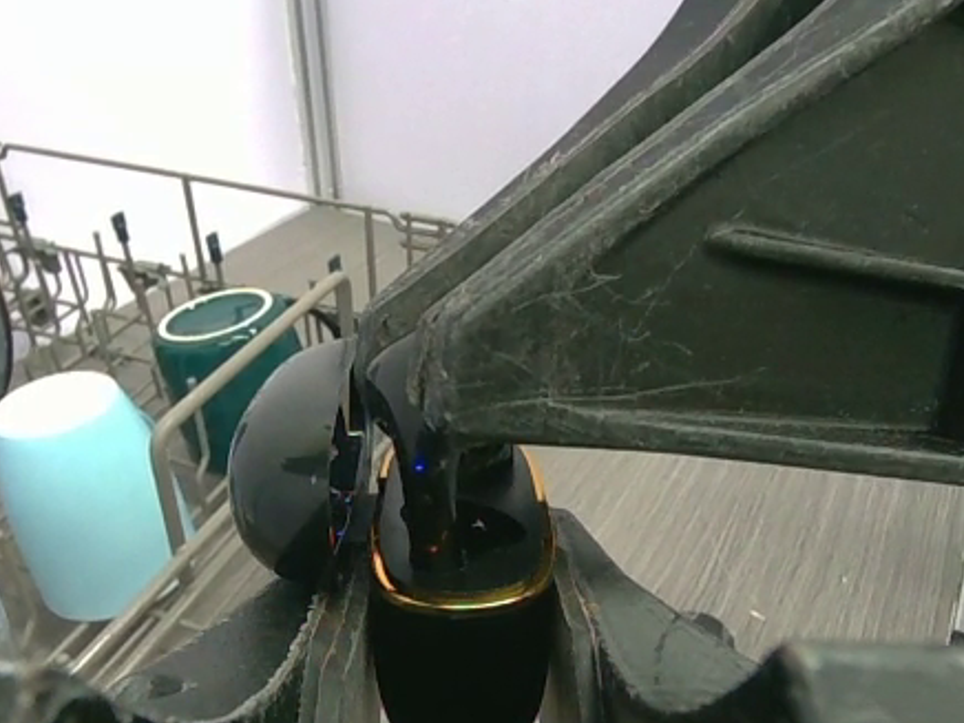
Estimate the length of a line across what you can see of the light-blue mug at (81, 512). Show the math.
Physical span: about 12.0 cm
Endpoints: (61, 375), (98, 620)
Span in pixels = sqrt((98 - 61)^2 + (620 - 375)^2) = 248 px
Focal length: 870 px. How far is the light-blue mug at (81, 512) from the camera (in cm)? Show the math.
Distance = focal length * physical span / span in pixels = 870 * 12.0 / 248 = 42.1 cm
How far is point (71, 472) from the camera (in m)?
0.385
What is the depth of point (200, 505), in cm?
51.7
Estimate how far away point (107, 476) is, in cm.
39.4
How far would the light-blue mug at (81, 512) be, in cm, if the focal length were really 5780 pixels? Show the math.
Distance = focal length * physical span / span in pixels = 5780 * 12.0 / 248 = 279.7 cm
